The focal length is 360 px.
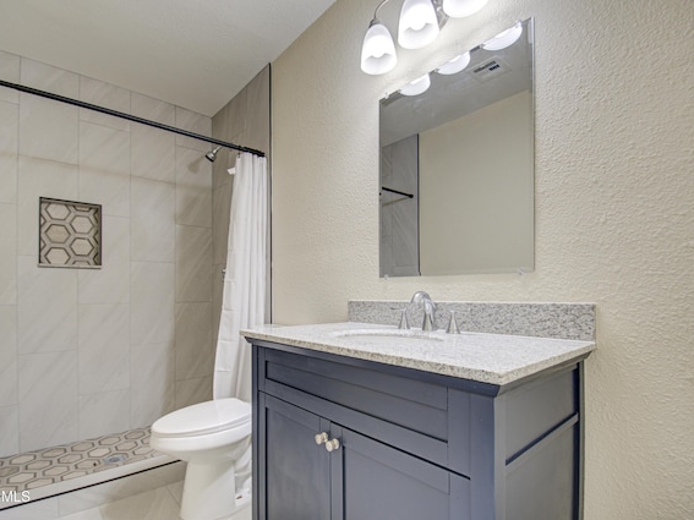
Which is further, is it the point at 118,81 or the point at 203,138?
the point at 118,81

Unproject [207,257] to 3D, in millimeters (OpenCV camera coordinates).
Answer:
(-1123, -20, 2886)

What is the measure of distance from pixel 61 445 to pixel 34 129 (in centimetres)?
196

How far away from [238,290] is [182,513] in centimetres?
106

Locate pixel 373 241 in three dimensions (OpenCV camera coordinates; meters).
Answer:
(0.11, -0.08, 1.57)

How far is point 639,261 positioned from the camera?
0.90m

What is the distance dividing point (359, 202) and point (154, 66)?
173 centimetres

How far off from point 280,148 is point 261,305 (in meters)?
0.94

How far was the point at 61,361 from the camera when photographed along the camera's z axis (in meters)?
2.23

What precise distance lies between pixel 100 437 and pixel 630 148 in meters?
3.04

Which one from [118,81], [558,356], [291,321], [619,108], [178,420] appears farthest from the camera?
[118,81]

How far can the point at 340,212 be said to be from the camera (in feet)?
5.71

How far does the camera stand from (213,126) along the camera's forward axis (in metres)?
2.97

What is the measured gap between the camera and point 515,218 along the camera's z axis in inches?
44.9

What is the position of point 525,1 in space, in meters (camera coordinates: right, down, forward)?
(0.54, -0.79, 1.13)

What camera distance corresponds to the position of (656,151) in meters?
0.89

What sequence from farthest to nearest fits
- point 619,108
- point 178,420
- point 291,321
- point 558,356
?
point 291,321, point 178,420, point 619,108, point 558,356

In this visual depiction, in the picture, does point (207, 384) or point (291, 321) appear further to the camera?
point (207, 384)

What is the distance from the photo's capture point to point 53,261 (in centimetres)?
224

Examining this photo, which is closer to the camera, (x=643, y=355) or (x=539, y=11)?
(x=643, y=355)

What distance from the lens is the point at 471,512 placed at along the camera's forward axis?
658 mm

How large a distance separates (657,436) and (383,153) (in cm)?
122

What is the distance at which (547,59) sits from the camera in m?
1.08
